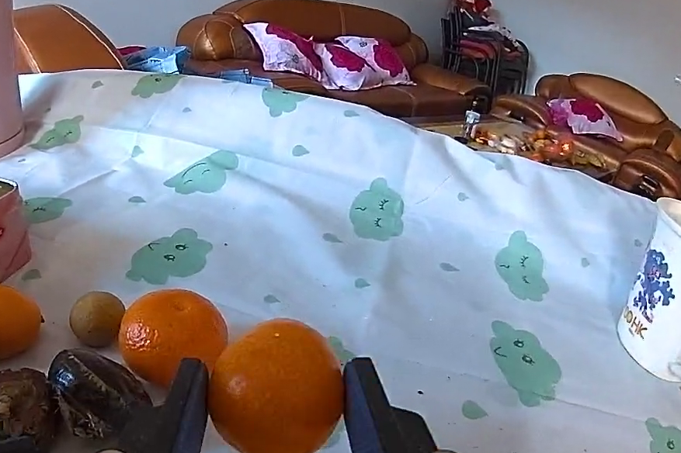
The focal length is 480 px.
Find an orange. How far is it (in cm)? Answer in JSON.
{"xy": [276, 384], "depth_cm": 11.0}
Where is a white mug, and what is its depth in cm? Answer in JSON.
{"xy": [674, 331], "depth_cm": 21.3}
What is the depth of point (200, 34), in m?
2.387
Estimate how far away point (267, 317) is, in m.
0.250
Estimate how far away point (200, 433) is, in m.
0.106
